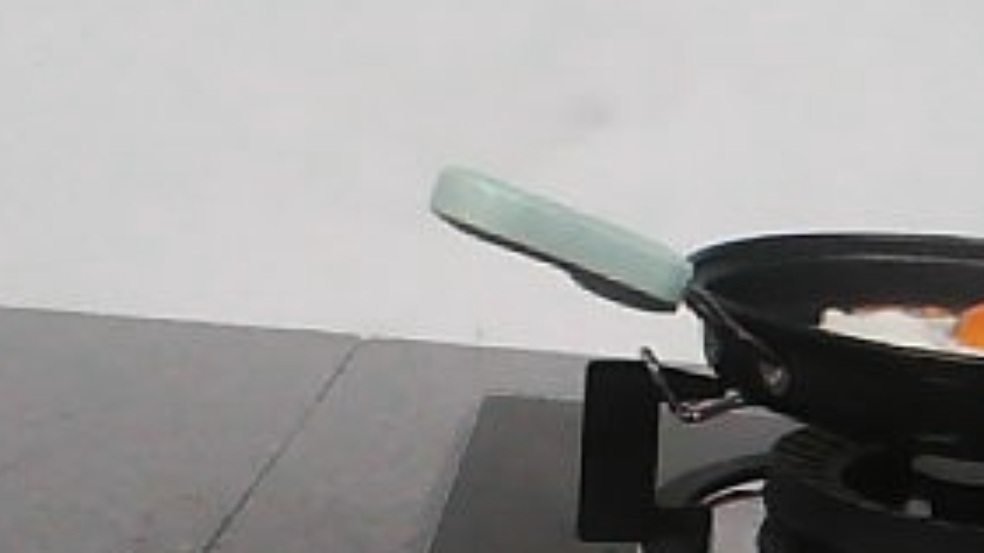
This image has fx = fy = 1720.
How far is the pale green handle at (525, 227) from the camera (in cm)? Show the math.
Physical size ~ 6.4 cm
Opposite edges: (432, 190), (689, 293)
Apparent size = sqrt((689 - 432)**2 + (293 - 190)**2) = 277 px
Distance = focal length * physical size / apparent size = 1720 * 6.4 / 277 = 39.7 cm
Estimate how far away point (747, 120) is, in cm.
71.3
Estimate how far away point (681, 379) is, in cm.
45.1
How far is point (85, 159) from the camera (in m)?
0.711
